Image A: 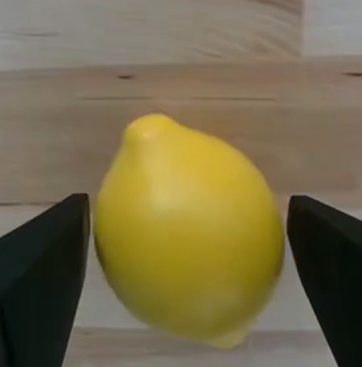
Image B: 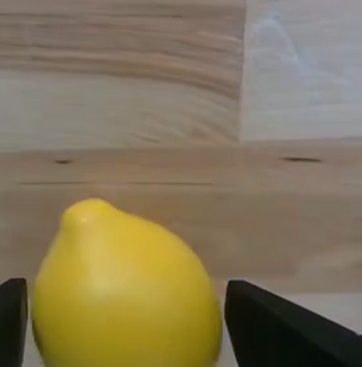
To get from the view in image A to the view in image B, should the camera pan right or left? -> right
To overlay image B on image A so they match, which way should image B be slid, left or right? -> right
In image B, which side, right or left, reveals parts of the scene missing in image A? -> right
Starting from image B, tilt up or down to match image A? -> down
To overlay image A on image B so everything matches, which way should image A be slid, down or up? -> down
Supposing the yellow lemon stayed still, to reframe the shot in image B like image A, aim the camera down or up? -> down
